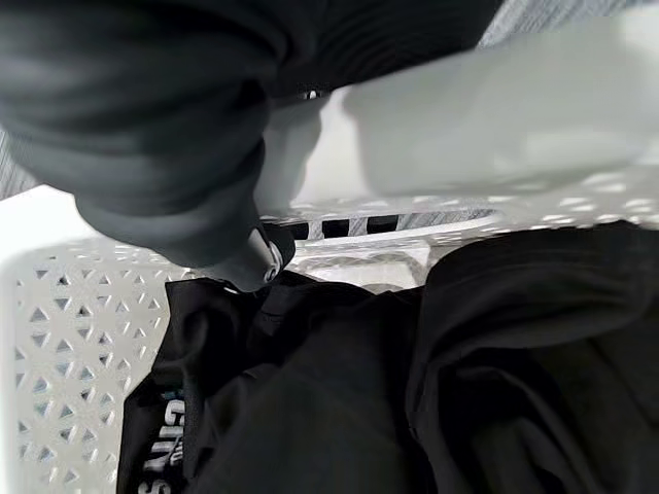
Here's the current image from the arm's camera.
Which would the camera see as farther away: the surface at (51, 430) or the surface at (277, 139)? the surface at (51, 430)
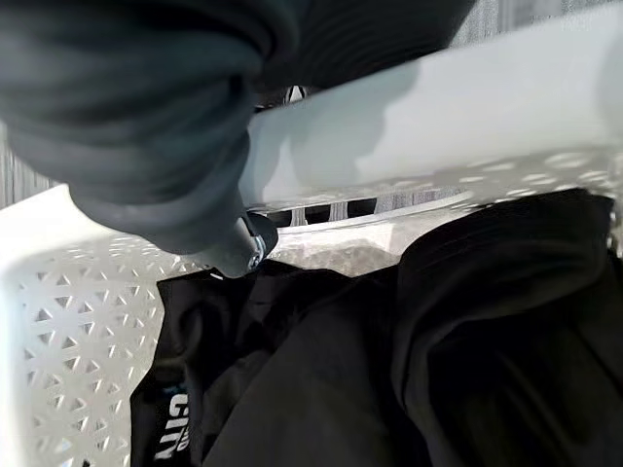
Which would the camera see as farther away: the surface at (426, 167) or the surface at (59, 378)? the surface at (59, 378)
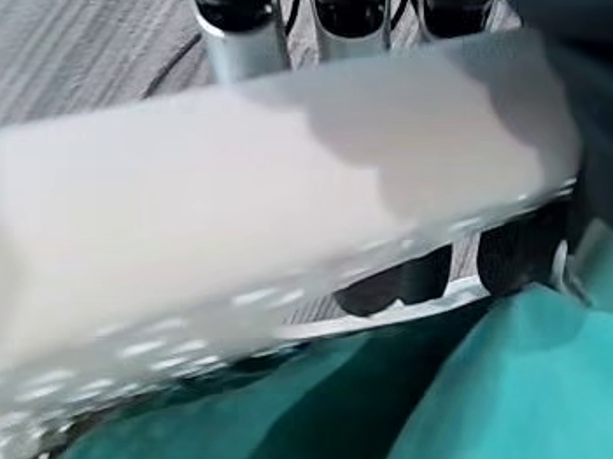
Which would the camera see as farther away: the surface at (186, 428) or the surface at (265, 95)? the surface at (186, 428)
